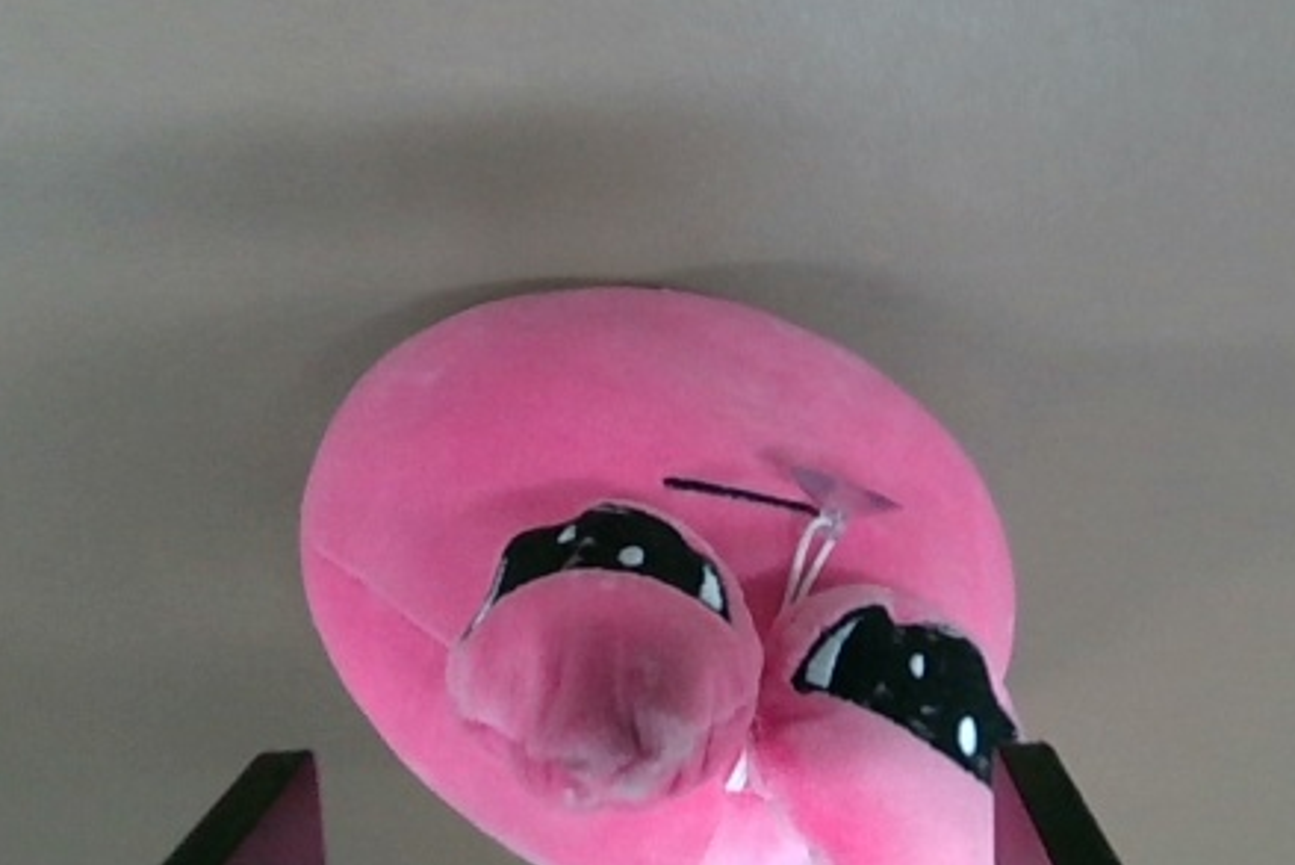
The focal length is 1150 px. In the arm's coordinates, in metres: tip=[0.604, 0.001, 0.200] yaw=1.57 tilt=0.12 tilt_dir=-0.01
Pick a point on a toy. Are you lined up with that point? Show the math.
Toy: pixel (659, 577)
Going straight down, the gripper lands at: (667, 697)
Error right in the image ~ -0.002 m
Error up in the image ~ 0.013 m
Image right, in the arm's axes = (cos(yaw), sin(yaw)) = (cos(1.57), sin(1.57)) = (0.001, 1.000)
Image up, in the arm's axes = (-sin(yaw), cos(yaw)) = (-1.000, 0.001)
Move = error right * image right + error up * image up = -0.002 * (0.001, 1.000) + 0.013 * (-1.000, 0.001) = (-0.013, -0.002) m
New position = tip + move = (0.604, 0.001) + (-0.013, -0.002) = (0.591, -0.001) m
Length of the move = sqrt((-0.013)**2 + (-0.002)**2) = 0.013 m
Lined up (within 0.02 m)? 0.013 < 0.02, so yes
